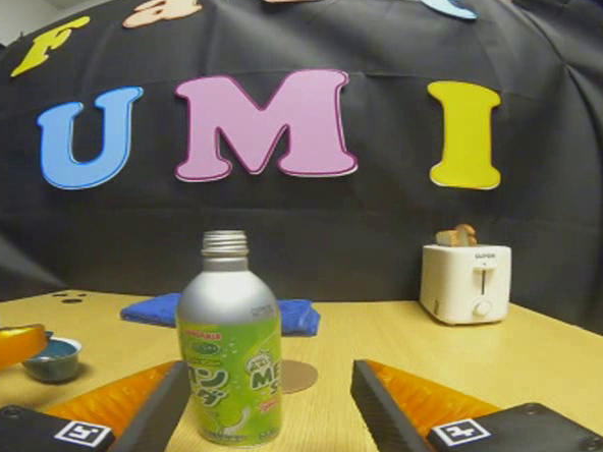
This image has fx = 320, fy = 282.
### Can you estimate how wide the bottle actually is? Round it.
approximately 6 cm

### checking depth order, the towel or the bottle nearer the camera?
the bottle

